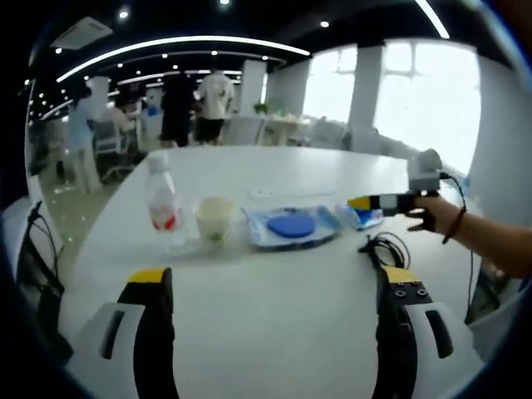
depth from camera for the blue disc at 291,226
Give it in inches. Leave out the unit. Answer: 14
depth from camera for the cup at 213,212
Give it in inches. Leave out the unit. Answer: 12
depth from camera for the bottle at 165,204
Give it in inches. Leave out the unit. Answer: 8
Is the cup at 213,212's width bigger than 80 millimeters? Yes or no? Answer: no
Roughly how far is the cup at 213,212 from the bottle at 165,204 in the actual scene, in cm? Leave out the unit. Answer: 10
